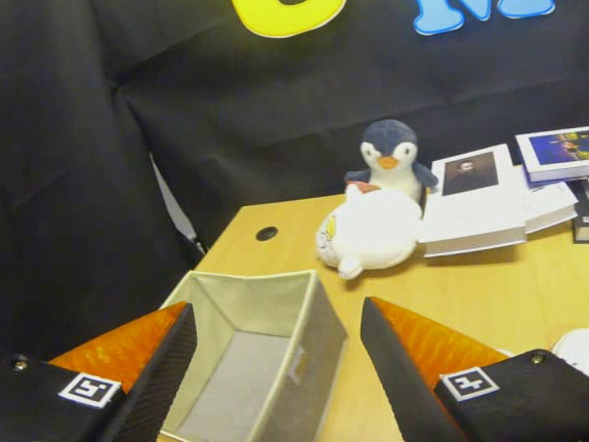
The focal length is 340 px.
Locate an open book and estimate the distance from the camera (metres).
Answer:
(478,201), 0.489 metres

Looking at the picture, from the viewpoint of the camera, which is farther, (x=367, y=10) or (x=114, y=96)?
(x=114, y=96)

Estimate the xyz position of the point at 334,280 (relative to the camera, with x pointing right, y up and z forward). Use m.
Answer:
(0.070, -0.120, 0.575)

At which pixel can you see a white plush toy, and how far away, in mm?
(370,232), 514 mm

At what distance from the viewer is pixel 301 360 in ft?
1.000

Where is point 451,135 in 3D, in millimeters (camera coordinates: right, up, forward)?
(383, 222, 726)

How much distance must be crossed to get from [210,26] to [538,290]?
98.2cm

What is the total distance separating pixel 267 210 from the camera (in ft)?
2.935

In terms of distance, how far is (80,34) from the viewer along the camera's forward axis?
732 millimetres

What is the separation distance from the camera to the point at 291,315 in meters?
0.431

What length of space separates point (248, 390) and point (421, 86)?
767 mm

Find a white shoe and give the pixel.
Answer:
(588, 353)

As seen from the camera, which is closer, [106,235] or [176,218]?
[106,235]

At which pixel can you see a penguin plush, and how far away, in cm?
(393, 158), 55.5 cm

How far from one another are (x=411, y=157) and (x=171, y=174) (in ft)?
2.645

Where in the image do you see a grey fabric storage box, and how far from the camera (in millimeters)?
[255, 367], 458 millimeters

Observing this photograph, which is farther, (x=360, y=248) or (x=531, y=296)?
(x=360, y=248)

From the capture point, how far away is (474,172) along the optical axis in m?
0.565

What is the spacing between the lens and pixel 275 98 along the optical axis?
81.5cm

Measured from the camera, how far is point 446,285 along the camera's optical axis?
47.0 cm

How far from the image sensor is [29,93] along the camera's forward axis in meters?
0.630

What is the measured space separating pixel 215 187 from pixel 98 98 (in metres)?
0.498
